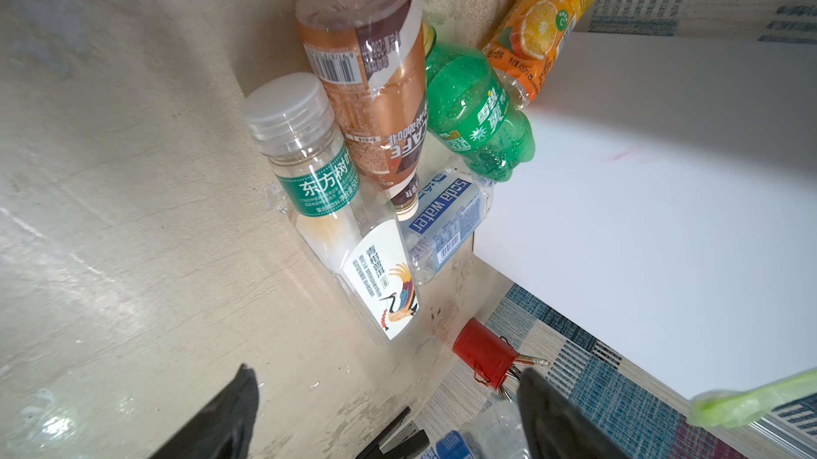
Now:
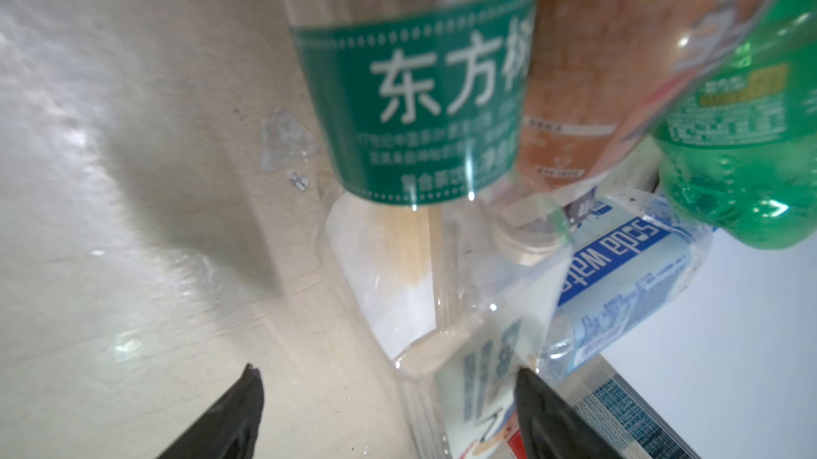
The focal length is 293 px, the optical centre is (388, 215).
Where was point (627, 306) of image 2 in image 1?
[454, 225]
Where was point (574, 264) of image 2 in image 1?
[428, 211]
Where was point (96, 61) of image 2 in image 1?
[203, 187]
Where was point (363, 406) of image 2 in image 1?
[338, 332]
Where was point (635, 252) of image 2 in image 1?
[455, 197]
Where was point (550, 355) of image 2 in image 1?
[421, 259]
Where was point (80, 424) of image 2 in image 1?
[190, 365]
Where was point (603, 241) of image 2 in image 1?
[441, 195]
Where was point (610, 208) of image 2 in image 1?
[446, 176]
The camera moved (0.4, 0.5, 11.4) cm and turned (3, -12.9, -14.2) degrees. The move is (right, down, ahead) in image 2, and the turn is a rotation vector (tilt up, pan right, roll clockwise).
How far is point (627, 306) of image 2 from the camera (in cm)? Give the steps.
Match in image 1: (454, 225)
Lens distortion: small
Without the rotation = (454, 225) rotated by (-3, 12.9, 14.2) degrees = (521, 268)
Disparity in x = 521 - 627 = -106 px
Pixels from centre = 521 - 388 = 133 px
Depth = (focal length × move right - pixels from centre × move ahead) / disparity = (293 × 0.4 - 133 × 11.4) / (-106) = (117.2 - 1516.2) / (-106) = -1399 / (-106) = 13.2 cm
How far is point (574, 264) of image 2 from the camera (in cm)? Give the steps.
Match in image 1: (428, 211)
Lens distortion: small
Without the rotation = (428, 211) rotated by (-3, 12.9, 14.2) degrees = (496, 246)
Disparity in x = 496 - 574 = -78 px
Pixels from centre = 496 - 388 = 108 px
Depth = (focal length × move right - pixels from centre × move ahead) / disparity = (293 × 0.4 - 108 × 11.4) / (-78) = (117.2 - 1231.2) / (-78) = -1114 / (-78) = 14.3 cm
